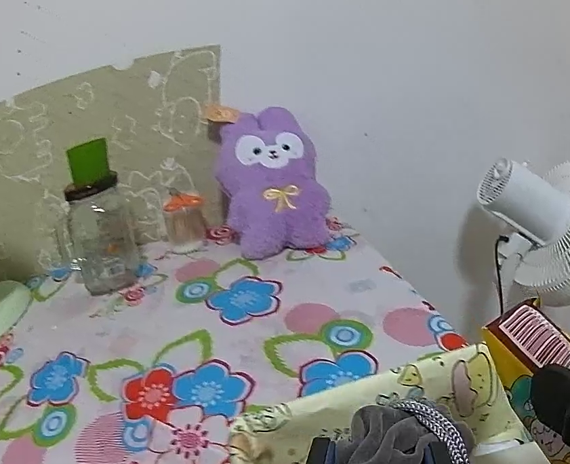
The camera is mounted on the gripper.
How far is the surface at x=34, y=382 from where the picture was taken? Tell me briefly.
Estimated at 35.4 cm.
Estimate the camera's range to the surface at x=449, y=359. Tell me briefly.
It's roughly 18.6 cm from the lens.
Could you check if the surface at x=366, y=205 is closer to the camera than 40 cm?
no
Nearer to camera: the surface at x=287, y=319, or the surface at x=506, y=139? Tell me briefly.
Closer: the surface at x=287, y=319
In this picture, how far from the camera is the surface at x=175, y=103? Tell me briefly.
Roughly 58.2 cm from the viewpoint.
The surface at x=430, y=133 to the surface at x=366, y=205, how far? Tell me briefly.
approx 17.2 cm
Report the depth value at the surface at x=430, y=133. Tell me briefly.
The camera is 69.4 cm from the surface at x=430, y=133.
